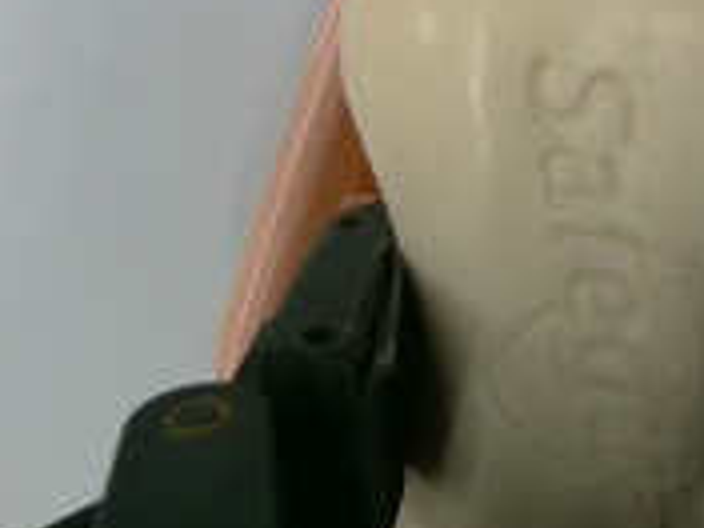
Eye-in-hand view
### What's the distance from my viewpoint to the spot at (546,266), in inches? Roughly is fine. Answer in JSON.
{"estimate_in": 3}

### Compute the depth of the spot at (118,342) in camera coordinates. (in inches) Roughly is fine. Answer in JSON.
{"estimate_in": 8}

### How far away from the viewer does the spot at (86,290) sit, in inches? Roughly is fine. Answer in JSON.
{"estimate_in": 8}

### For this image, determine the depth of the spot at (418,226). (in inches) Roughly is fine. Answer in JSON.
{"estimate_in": 3}

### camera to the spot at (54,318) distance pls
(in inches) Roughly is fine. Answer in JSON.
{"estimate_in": 8}

